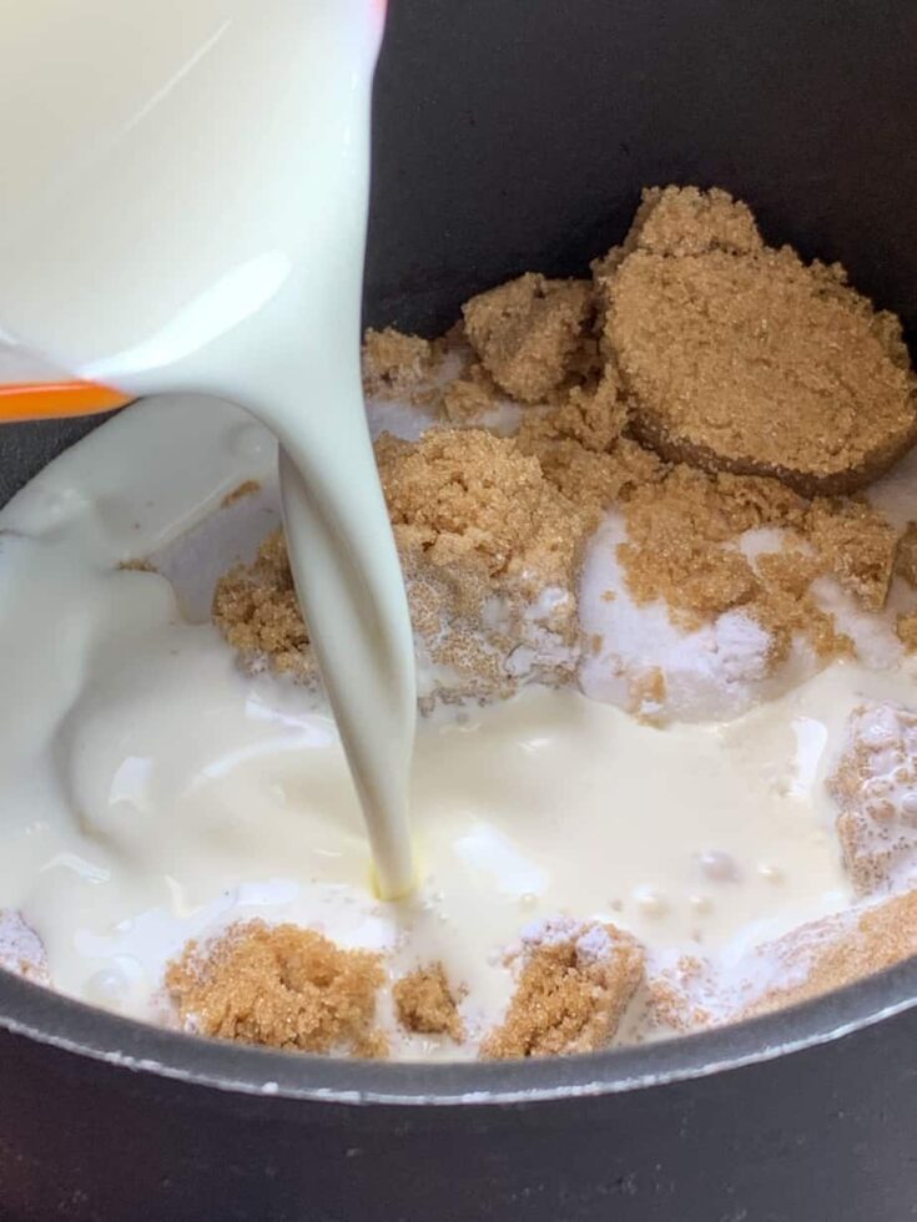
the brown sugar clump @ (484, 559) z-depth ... 419 millimetres
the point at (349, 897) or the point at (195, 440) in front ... the point at (349, 897)
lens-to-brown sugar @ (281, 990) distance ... 380 millimetres
